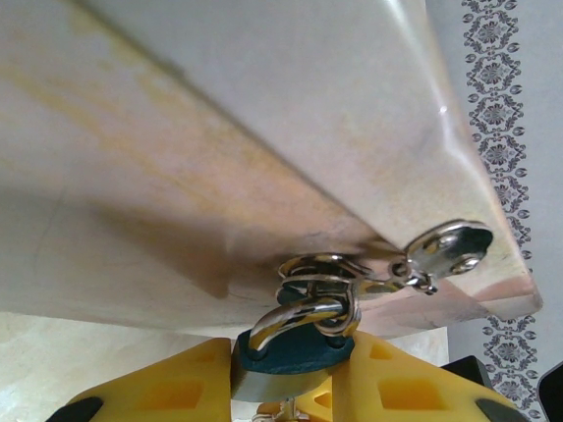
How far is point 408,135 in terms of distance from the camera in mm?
45

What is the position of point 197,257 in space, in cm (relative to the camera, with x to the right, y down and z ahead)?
(-1.5, 0.9, 7.2)

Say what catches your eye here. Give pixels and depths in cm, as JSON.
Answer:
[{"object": "silver shackle", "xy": [305, 319], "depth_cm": 6.9}, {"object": "hasp", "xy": [447, 248], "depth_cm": 6.3}, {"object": "pink tin", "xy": [271, 127], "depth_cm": 4.4}, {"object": "padlock", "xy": [290, 356], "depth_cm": 7.4}]

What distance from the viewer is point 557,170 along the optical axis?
0.525m

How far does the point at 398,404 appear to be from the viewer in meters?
0.071

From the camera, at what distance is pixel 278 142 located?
0.149 ft

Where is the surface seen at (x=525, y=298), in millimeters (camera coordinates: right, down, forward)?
(66, 24, 103)

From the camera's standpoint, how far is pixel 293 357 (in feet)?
0.244

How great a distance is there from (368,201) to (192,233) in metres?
0.029

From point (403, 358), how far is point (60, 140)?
7.2cm

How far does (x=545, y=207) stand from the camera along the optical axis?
53.5cm

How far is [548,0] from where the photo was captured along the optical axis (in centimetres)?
52.1

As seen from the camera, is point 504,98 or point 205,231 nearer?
point 205,231

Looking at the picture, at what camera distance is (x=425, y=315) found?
4.74 inches

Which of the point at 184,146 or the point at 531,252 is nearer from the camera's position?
the point at 184,146

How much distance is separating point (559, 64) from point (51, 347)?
0.646 meters

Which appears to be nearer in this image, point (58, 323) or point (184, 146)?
point (184, 146)
